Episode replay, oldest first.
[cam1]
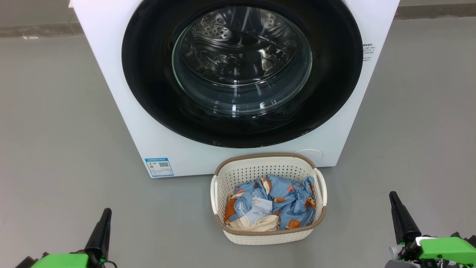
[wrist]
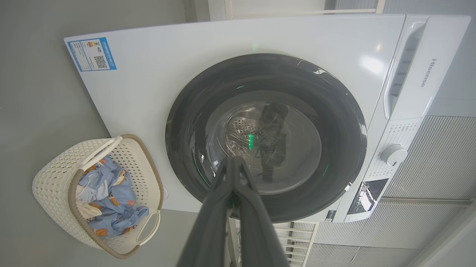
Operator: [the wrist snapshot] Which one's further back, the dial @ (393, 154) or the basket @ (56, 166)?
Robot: The dial
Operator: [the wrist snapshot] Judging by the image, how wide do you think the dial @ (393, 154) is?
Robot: About 2.1 inches
